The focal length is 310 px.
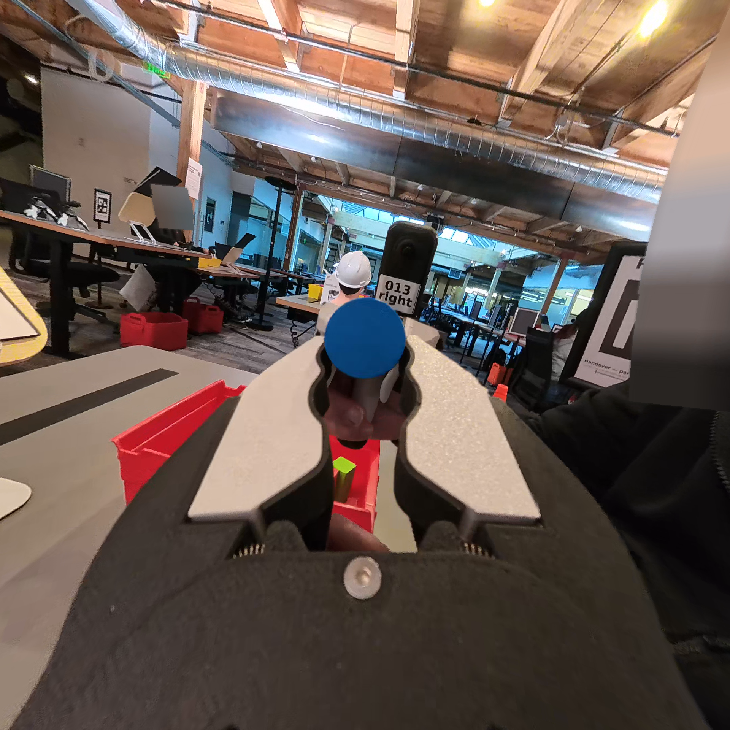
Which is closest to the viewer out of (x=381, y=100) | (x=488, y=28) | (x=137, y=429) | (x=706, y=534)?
(x=706, y=534)

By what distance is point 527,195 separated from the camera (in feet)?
12.902

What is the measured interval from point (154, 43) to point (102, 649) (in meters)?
5.136

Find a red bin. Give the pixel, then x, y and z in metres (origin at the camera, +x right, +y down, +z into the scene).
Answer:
(165, 442), at (-0.259, 0.101, 0.398)

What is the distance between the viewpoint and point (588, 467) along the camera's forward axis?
390mm

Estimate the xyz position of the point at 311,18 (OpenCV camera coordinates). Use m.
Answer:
(-0.555, -3.634, 3.208)

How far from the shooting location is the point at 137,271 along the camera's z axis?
312.2 cm

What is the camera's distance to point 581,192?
151.98 inches

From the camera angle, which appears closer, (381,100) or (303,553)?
(303,553)

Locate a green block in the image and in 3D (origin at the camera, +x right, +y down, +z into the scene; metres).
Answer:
(343, 466), at (-0.030, 0.145, 0.438)

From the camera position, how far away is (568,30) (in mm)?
2270

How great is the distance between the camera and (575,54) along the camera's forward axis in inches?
109.80

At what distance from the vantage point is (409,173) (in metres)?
3.983

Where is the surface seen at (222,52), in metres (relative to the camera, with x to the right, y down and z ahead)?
(-1.592, -3.488, 3.416)

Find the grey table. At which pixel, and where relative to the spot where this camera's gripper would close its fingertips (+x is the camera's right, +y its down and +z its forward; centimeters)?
(59,474), offset (-38.3, 14.7, 24.1)

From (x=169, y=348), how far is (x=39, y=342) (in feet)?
8.789

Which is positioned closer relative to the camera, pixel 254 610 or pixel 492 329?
pixel 254 610

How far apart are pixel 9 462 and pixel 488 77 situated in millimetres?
4802

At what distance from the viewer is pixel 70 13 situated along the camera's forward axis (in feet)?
11.636

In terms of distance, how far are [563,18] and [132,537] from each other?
3733 millimetres

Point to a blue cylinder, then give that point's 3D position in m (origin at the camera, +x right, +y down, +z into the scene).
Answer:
(364,337), at (0.000, -0.010, 0.112)
